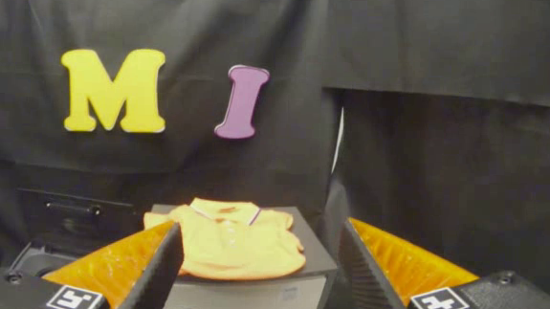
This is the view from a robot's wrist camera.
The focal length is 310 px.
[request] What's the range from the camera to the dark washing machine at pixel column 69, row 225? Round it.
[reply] 72 cm
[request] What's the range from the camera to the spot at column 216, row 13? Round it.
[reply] 94 cm
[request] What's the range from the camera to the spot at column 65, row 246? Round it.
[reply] 73 cm
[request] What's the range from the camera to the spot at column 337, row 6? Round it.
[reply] 95 cm
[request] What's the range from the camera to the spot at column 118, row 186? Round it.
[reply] 103 cm
